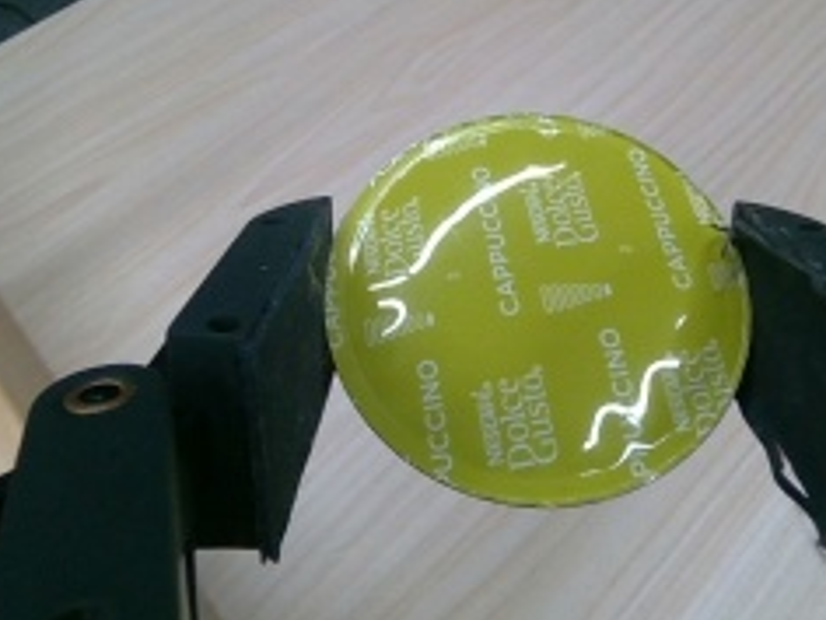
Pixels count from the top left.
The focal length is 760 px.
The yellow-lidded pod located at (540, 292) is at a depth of 0.086 meters.
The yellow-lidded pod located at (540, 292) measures 0.048 meters across.
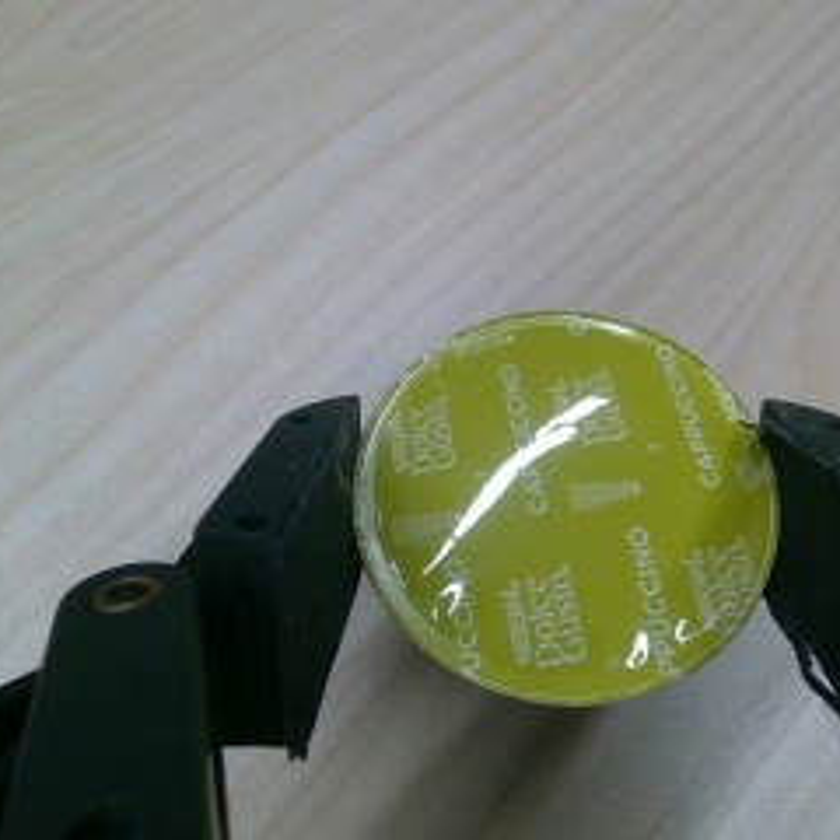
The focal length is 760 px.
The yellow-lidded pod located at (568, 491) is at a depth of 0.084 meters.
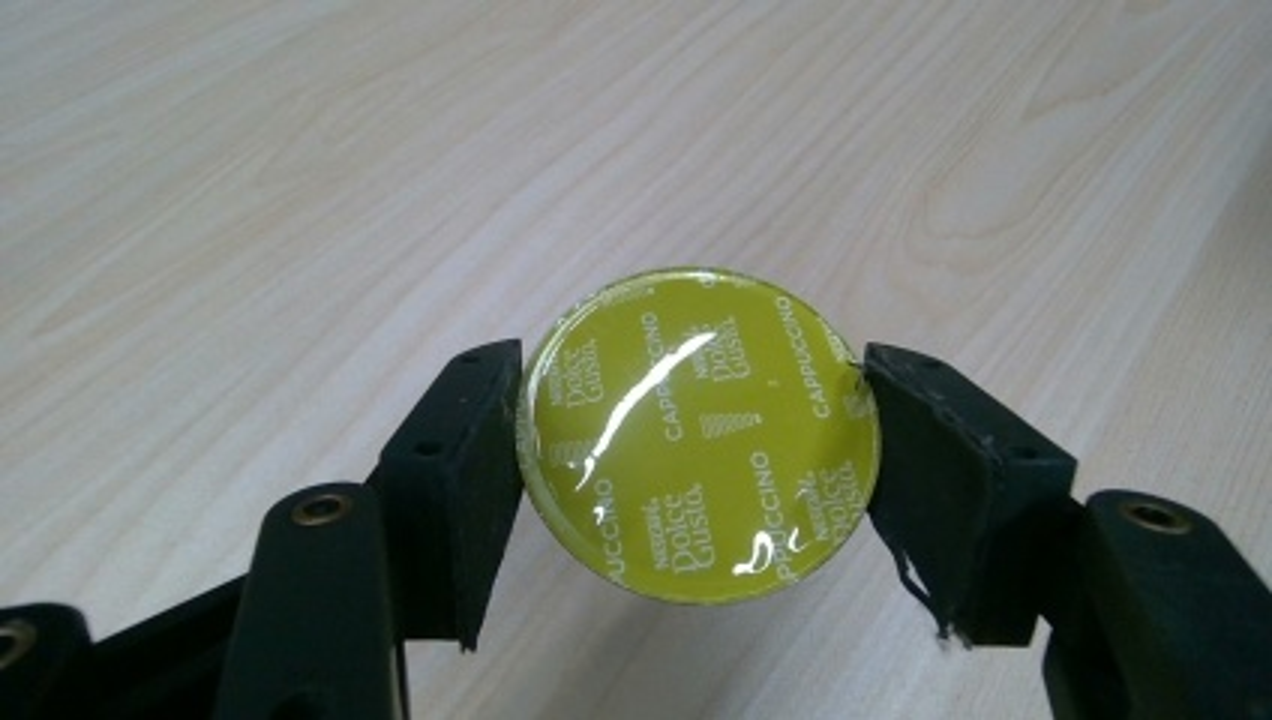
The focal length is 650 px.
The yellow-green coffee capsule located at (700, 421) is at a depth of 0.084 meters.
